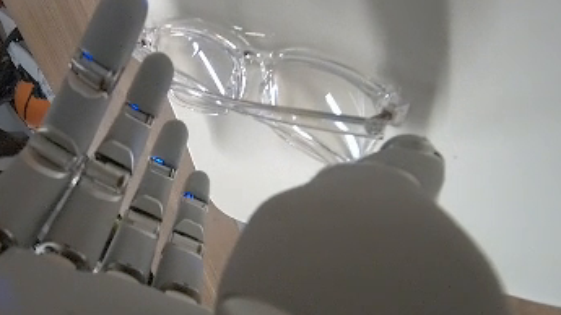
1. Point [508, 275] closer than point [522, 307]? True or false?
true
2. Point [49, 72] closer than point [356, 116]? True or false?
false
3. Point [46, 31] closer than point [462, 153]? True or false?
false
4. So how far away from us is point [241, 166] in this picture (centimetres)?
about 21.3 cm
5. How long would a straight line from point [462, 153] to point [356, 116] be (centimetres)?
about 3.6 cm
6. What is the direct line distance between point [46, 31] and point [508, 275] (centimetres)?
about 37.2 cm
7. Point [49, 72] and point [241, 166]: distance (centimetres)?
about 28.4 cm
